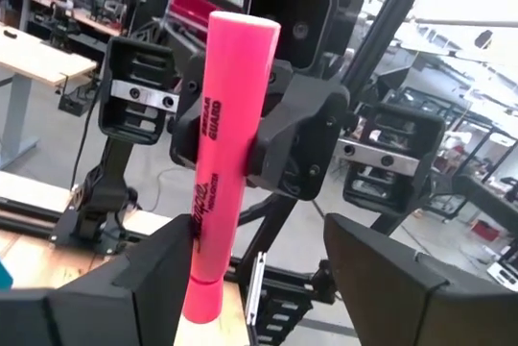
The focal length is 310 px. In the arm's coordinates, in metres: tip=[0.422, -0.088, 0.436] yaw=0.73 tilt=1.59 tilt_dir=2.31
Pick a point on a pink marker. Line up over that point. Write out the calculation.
Pink marker: pixel (243, 35)
Going straight down, the gripper lands: below the picture
Gap right in the picture ~ -0.033 m
Gap up in the picture ~ -0.010 m (measured in the arm's xy plane; from this camera angle, the point appears above the landing spot)
Picture right, in the arm's axes = (cos(yaw), sin(yaw)) = (cos(0.73), sin(0.73)) = (0.745, 0.667)
Picture up, in the arm's axes = (-sin(yaw), cos(yaw)) = (-0.667, 0.745)
Move = gap right * picture right + gap up * picture up = -0.033 * (0.745, 0.667) + (-0.010) * (-0.667, 0.745) = (-0.018, -0.029) m
Target = tip + move = (0.422, -0.088) + (-0.018, -0.029) = (0.404, -0.117) m
Length of the move = sqrt((-0.018)**2 + (-0.029)**2) = 0.034 m
Lined up already (within 0.02 m)? 0.034 >= 0.02, so no
